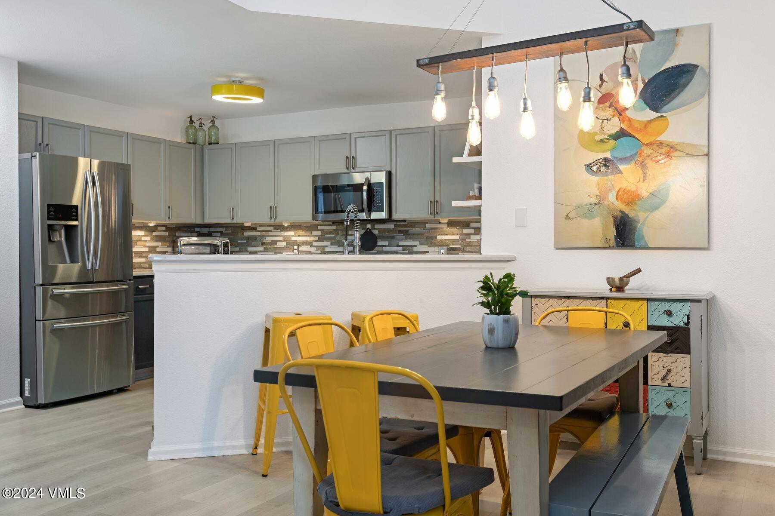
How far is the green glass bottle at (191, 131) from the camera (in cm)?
665.6
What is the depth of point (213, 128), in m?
6.699
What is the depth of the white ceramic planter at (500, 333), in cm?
229.9
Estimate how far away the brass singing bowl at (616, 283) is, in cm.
356.4
